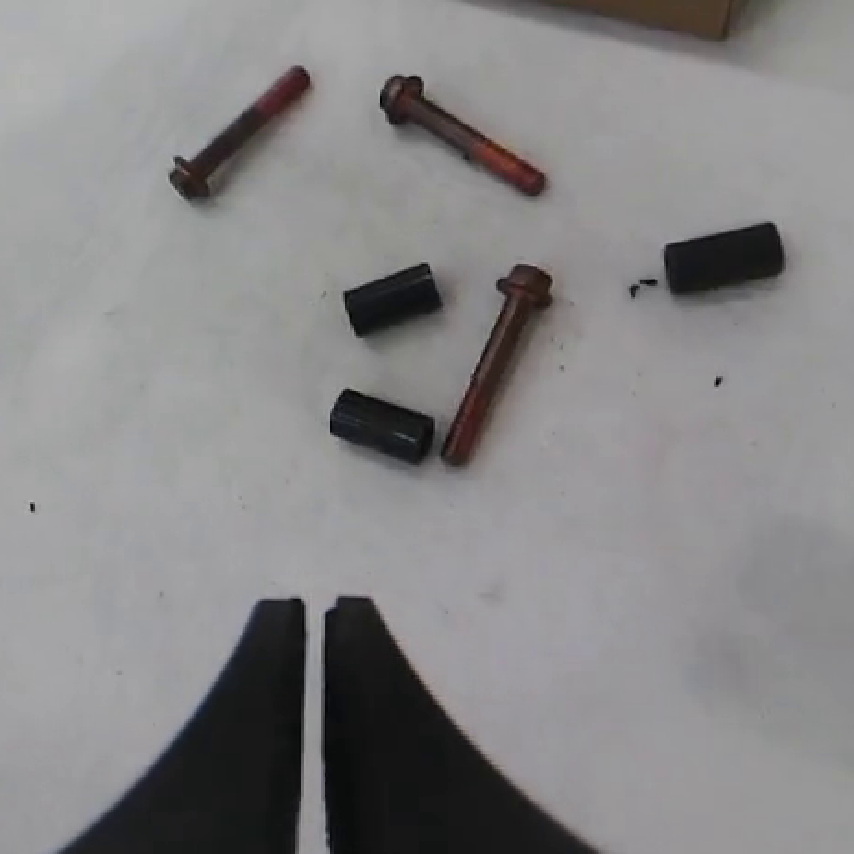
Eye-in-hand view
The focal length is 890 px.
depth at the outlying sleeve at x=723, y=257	294 mm
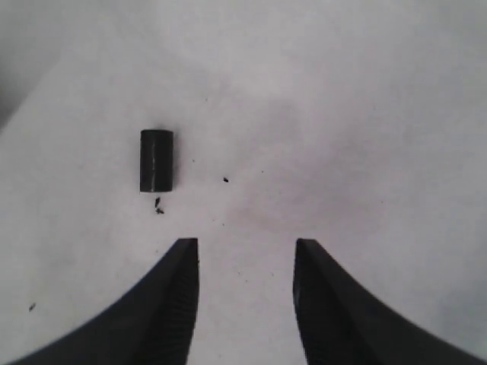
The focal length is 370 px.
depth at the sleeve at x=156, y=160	226 mm
